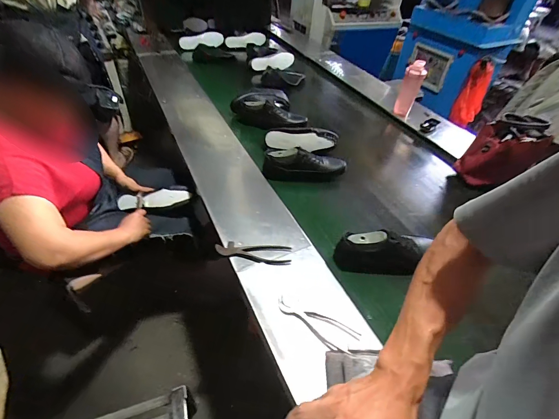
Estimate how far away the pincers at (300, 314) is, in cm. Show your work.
Endpoints: (280, 295), (359, 340)
True size: about 20.1 cm
Size in pixels = sqrt((359 - 280)^2 + (340 - 295)^2) = 91 px
Focal length: about 300 px
Distance = focal length * true size / size in pixels = 300 * 20.1 / 91 = 66.3 cm
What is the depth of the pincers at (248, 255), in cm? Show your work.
Endpoints: (214, 244), (290, 251)
True size: about 19.8 cm
Size in pixels = sqrt((290 - 214)^2 + (251 - 244)^2) = 76 px
Distance = focal length * true size / size in pixels = 300 * 19.8 / 76 = 78.2 cm
